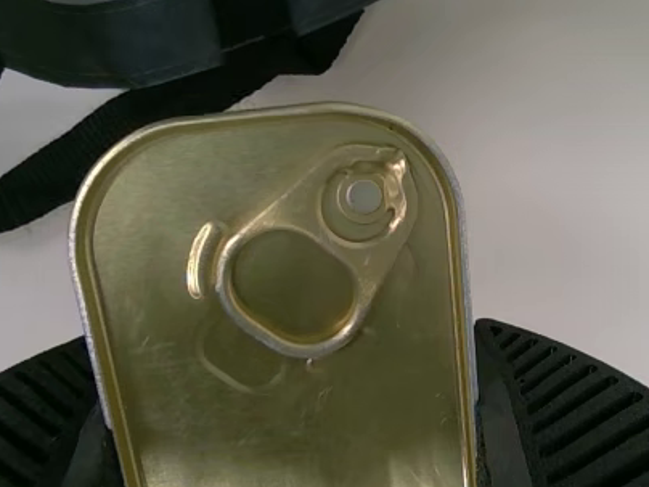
Comparing the surface at (x=153, y=306) and the surface at (x=596, y=105), the more distant object is the surface at (x=596, y=105).
In this photo, of the surface at (x=440, y=94) and the surface at (x=216, y=434), the one closer to the camera is the surface at (x=216, y=434).
The estimated distance from the surface at (x=216, y=434) to the surface at (x=596, y=105) is 22 cm.
The Euclidean distance from the surface at (x=153, y=97) to the surface at (x=440, y=94) measures 10 cm.
The vector from the surface at (x=153, y=306) to the surface at (x=89, y=145) has a length of 15 cm.
Along the camera's viewing axis, the surface at (x=89, y=145) is 22 cm out.
Seen from the camera, the surface at (x=153, y=97) lies at a depth of 22 cm.
